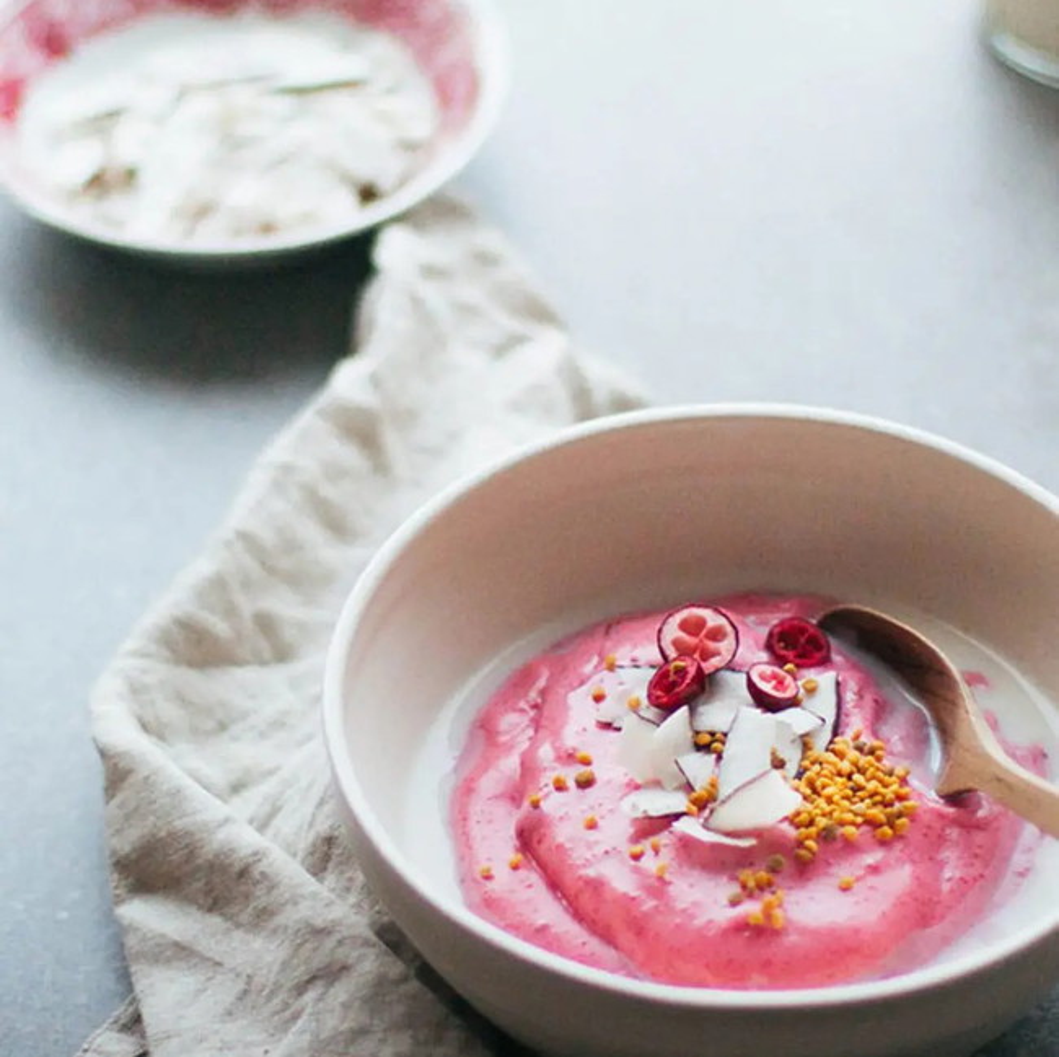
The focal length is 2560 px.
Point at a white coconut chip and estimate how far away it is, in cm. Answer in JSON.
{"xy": [755, 805], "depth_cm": 44.3}
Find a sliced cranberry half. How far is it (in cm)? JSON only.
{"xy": [699, 635], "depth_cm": 48.2}
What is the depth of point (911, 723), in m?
0.479
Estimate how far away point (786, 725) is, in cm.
46.1
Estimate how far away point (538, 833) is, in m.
0.455
